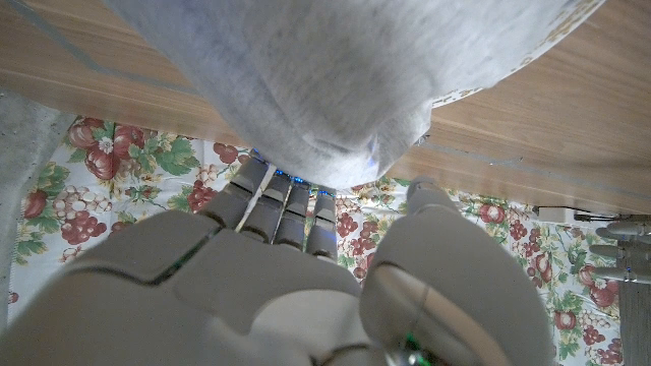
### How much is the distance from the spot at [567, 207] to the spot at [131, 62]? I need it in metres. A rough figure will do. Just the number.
1.06

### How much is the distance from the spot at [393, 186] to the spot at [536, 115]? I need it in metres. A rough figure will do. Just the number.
0.41

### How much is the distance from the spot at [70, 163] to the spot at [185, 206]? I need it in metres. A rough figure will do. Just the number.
0.22

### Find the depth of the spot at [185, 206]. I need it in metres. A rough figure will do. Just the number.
0.50

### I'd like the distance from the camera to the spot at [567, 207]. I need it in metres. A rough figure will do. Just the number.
0.68

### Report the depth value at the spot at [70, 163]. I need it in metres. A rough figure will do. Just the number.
0.45

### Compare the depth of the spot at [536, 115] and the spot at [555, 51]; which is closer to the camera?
spot at [555, 51]

